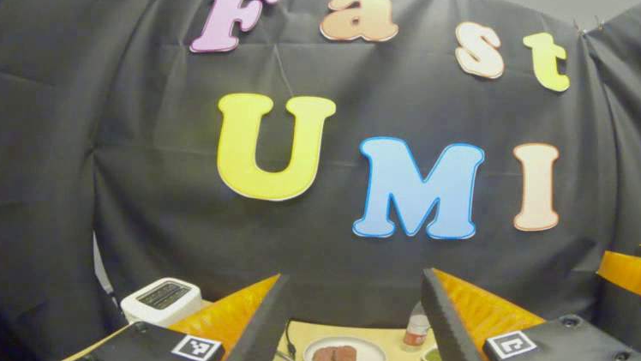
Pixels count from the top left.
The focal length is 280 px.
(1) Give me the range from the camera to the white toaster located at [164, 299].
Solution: Approximately 53.4 cm.
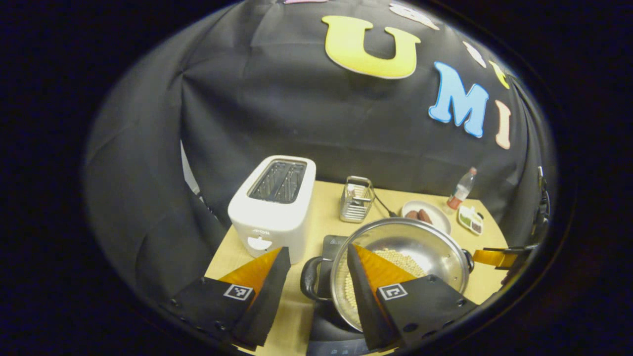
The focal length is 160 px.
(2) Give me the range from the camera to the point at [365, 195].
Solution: Approximately 47.1 cm.
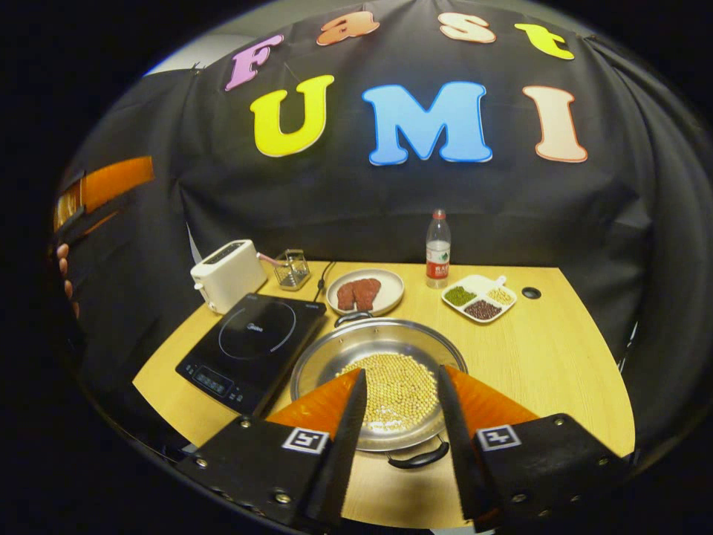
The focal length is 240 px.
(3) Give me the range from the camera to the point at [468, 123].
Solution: Approximately 47.8 cm.
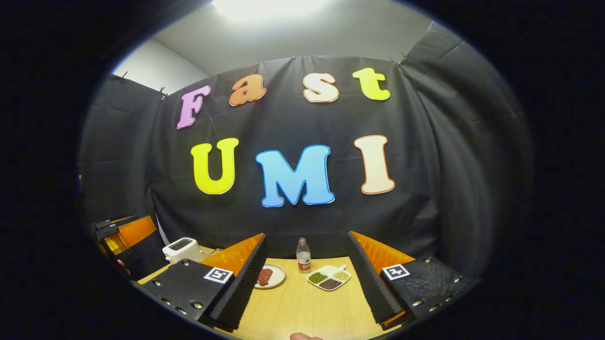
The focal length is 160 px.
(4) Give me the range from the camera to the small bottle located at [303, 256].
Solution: Approximately 54.6 cm.
